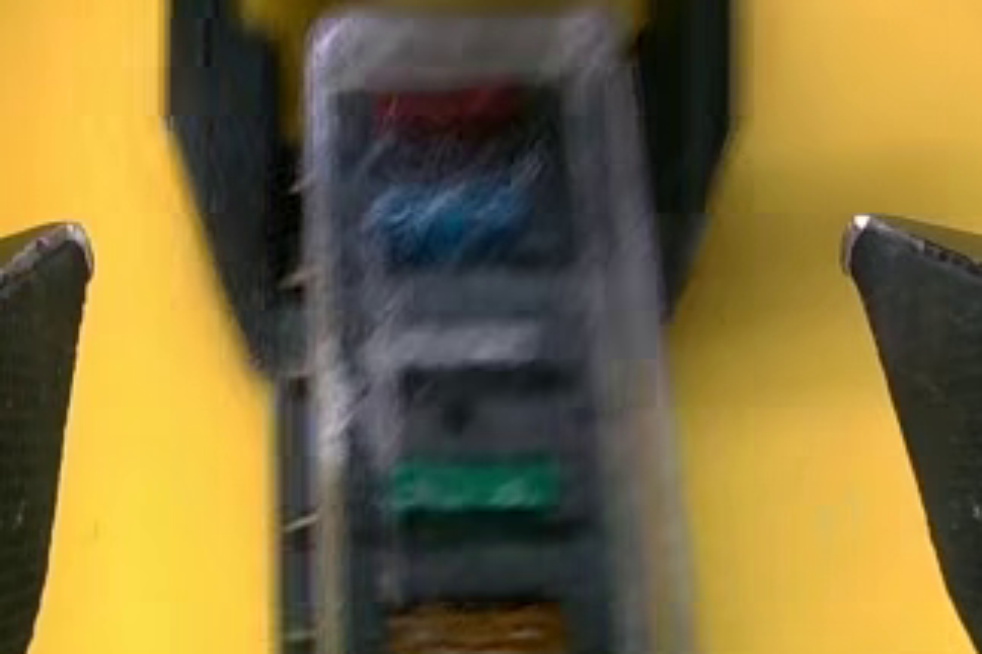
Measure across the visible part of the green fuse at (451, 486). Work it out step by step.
Actual span: about 2.0 cm
Edge pixels: (390, 488), (557, 484)
Apparent span = sqrt((557 - 390)^2 + (488 - 484)^2) = 167 px
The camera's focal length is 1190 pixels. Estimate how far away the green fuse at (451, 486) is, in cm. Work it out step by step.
Distance from the camera = focal length * actual span / apparent span = 1190 * 2.0 / 167 = 14.3 cm
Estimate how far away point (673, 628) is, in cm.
14.7
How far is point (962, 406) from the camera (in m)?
0.086
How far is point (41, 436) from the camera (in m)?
0.090
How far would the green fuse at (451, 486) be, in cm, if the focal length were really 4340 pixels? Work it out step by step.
Distance from the camera = focal length * actual span / apparent span = 4340 * 2.0 / 167 = 52.0 cm
